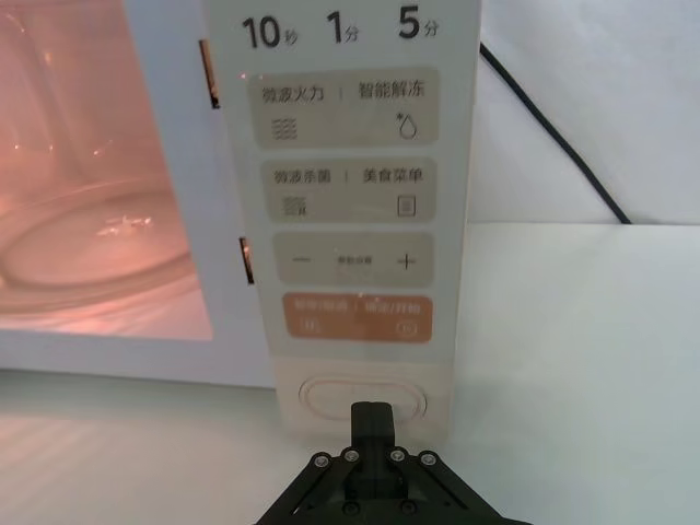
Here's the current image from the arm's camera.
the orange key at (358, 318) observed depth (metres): 0.171
